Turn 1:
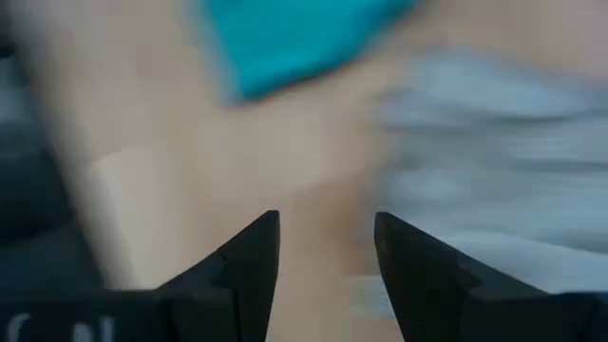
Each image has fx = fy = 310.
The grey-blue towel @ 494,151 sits 21.8 centimetres from the camera.
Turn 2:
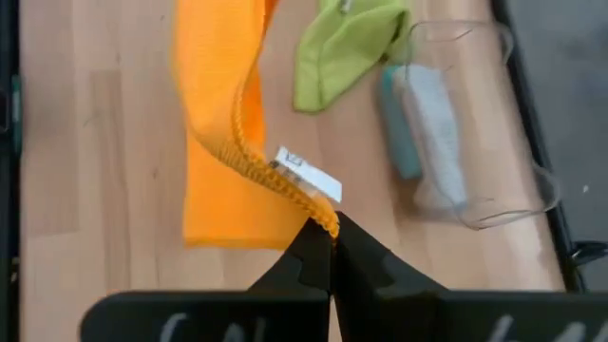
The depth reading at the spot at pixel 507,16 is 55.3 centimetres.
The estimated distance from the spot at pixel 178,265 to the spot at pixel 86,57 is 26.1 centimetres.
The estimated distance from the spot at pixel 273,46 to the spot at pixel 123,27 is 18.5 centimetres.
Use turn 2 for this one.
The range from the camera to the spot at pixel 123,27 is 37.3 centimetres.
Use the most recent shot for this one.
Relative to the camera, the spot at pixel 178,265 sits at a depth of 34.0 centimetres.
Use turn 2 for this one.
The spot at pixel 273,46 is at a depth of 42.7 centimetres.
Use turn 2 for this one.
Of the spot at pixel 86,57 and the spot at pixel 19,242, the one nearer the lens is the spot at pixel 19,242.
